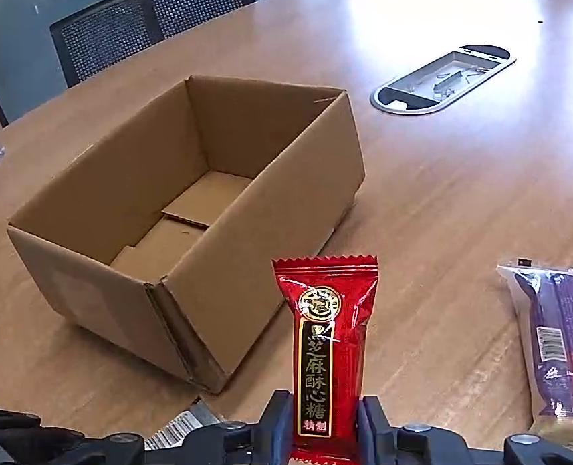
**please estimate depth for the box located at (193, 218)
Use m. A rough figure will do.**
~0.41 metres

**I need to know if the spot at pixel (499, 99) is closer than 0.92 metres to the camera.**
Yep

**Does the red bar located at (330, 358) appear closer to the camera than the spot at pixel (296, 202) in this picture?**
Yep

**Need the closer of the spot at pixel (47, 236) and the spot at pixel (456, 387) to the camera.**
The spot at pixel (456, 387)

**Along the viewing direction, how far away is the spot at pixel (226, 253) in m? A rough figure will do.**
~0.26 metres

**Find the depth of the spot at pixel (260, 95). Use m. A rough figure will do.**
~0.38 metres

